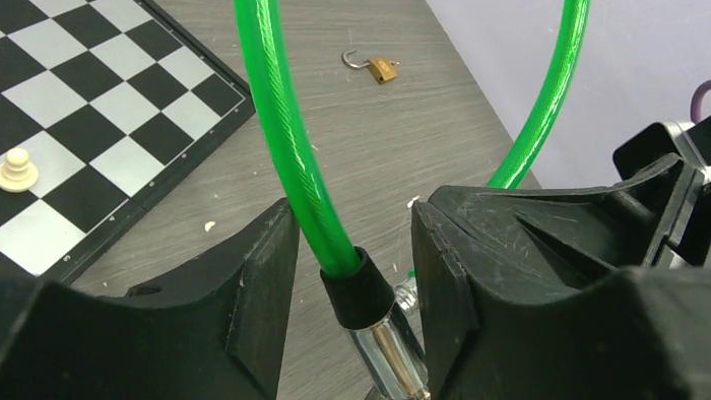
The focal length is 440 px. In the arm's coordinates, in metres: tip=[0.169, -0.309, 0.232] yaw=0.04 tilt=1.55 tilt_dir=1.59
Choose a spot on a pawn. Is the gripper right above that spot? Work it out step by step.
Pawn: at (15, 174)
Where the gripper would land: (179, 346)
Error right in the image ≈ -0.121 m
Error up in the image ≈ 0.077 m
Image right, in the arm's axes = (cos(yaw), sin(yaw)) = (cos(0.04), sin(0.04)) = (0.999, 0.040)
Image up, in the arm's axes = (-sin(yaw), cos(yaw)) = (-0.040, 0.999)
Move = error right × image right + error up × image up = -0.121 × (0.999, 0.040) + 0.077 × (-0.040, 0.999) = (-0.124, 0.072) m
New position = tip + move = (0.169, -0.309) + (-0.124, 0.072) = (0.045, -0.237) m
Length of the move = √((-0.124)² + 0.072²) = 0.143 m
Lined up (within 0.02 m)? 0.143 ≥ 0.02, so no
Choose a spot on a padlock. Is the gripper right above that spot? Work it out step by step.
Padlock: at (381, 65)
Where the gripper would land: (179, 346)
Error right in the image ≈ 0.165 m
Error up in the image ≈ 0.370 m
Image right, in the arm's axes = (cos(yaw), sin(yaw)) = (cos(0.04), sin(0.04)) = (0.999, 0.040)
Image up, in the arm's axes = (-sin(yaw), cos(yaw)) = (-0.040, 0.999)
Move = error right × image right + error up × image up = 0.165 × (0.999, 0.040) + 0.370 × (-0.040, 0.999) = (0.150, 0.376) m
New position = tip + move = (0.169, -0.309) + (0.150, 0.376) = (0.319, 0.067) m
Length of the move = √(0.150² + 0.376²) = 0.405 m
Lined up (within 0.02 m)? 0.405 ≥ 0.02, so no
